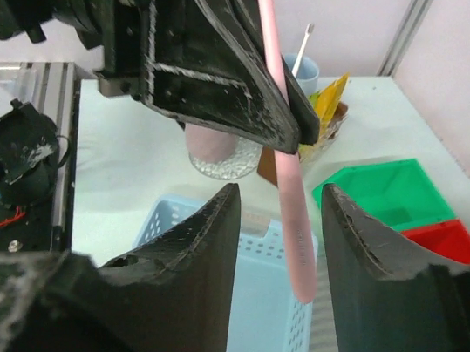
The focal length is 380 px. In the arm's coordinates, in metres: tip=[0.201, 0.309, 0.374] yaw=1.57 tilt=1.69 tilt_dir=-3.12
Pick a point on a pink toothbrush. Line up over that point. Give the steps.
Pink toothbrush: pixel (284, 167)
Where the gripper would land: below the image
Offset right in the image ≈ 0.003 m
Offset up in the image ≈ 0.020 m
Image right, in the arm's axes = (cos(yaw), sin(yaw)) = (cos(1.57), sin(1.57)) = (0.001, 1.000)
Image up, in the arm's axes = (-sin(yaw), cos(yaw)) = (-1.000, 0.001)
Move = offset right × image right + offset up × image up = 0.003 × (0.001, 1.000) + 0.020 × (-1.000, 0.001) = (-0.020, 0.003) m
Goal = tip + move = (0.201, 0.309) + (-0.020, 0.003) = (0.181, 0.312) m
Distance to move = √((-0.020)² + 0.003²) = 0.02022 m
Already lined up (within 0.02 m)? 0.02022 ≥ 0.02, so no
